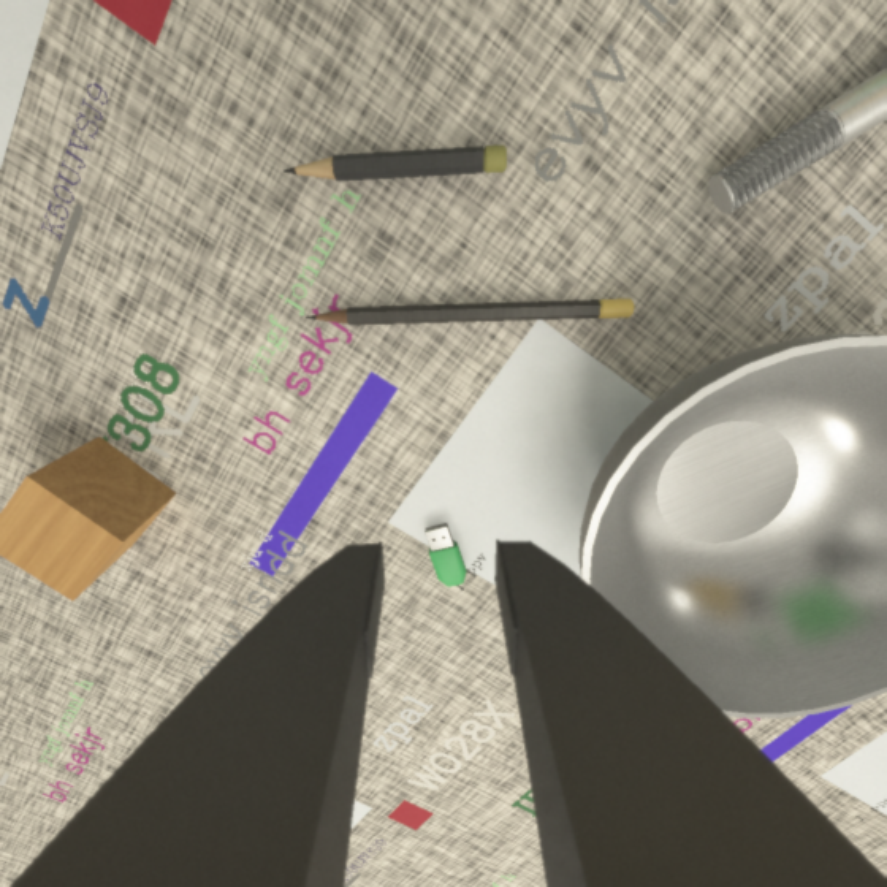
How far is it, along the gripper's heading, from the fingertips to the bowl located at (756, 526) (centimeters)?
Roughly 11.2 cm ahead of the tips.

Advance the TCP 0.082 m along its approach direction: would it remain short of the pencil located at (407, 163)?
yes

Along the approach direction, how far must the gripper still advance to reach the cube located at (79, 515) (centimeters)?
Roughly 8.6 cm.

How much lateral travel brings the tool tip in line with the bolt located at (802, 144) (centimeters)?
Approximately 13.0 cm to the right.

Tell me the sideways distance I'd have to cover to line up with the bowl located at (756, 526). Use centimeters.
Something like 16.0 cm to the right.

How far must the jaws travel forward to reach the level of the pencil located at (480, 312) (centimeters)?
Roughly 11.8 cm.

